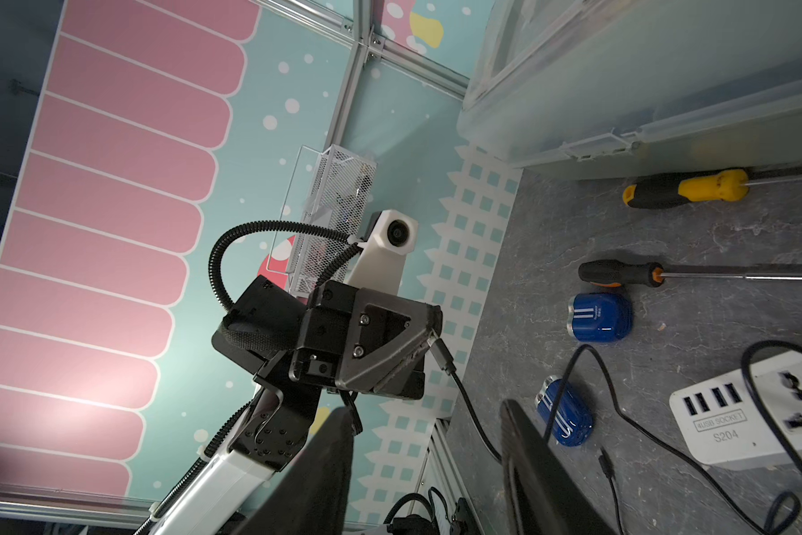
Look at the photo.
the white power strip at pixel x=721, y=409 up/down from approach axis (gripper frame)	10.2 cm down.
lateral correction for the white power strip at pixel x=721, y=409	21.7 cm right.
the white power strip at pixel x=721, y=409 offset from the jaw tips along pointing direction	9.1 cm.
